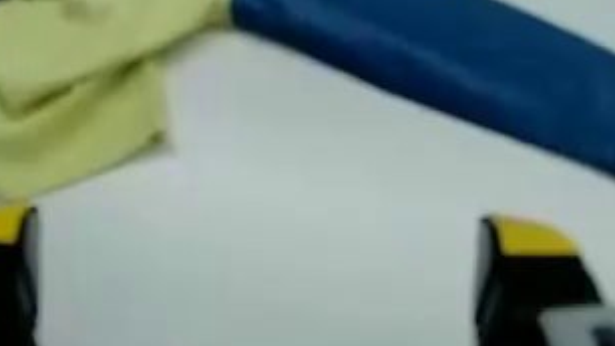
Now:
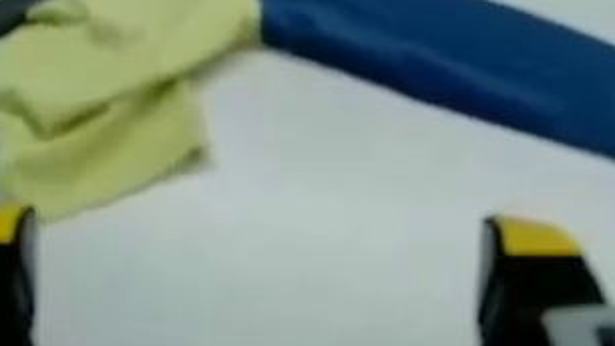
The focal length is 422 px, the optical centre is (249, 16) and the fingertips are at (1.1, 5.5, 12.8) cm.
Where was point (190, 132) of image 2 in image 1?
[153, 116]
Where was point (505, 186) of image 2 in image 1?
[475, 188]
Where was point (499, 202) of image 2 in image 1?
[482, 201]
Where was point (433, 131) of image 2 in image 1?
[403, 125]
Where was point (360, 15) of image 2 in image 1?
out of view
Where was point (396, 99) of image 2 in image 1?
[363, 89]
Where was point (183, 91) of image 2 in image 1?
[149, 72]
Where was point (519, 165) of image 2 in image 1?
[493, 167]
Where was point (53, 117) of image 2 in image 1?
[21, 96]
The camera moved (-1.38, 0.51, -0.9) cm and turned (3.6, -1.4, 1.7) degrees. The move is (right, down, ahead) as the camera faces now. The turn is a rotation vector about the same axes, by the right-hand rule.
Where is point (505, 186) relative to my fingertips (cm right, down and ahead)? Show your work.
Same point in image 1: (475, 188)
Lens distortion: too large to triangulate
Depth by eye ≈ 16.6 cm
Right of the camera ≈ 12.5 cm
Down from the camera ≈ 8.3 cm
Offset = (right, down, depth) − fingertips = (12.5, 8.3, 16.6) − (1.1, 5.5, 12.8) = (11.4, 2.8, 3.8) cm
Between the fingers? no
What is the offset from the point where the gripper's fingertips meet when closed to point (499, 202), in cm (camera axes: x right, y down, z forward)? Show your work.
Same point in image 1: (482, 201)
Lens distortion: too large to triangulate
Depth by eye ≈ 16.1 cm
Right of the camera ≈ 11.9 cm
Down from the camera ≈ 8.8 cm
Offset = (right, down, depth) − fingertips = (11.9, 8.8, 16.1) − (1.1, 5.5, 12.8) = (10.8, 3.3, 3.3) cm
Between the fingers? no
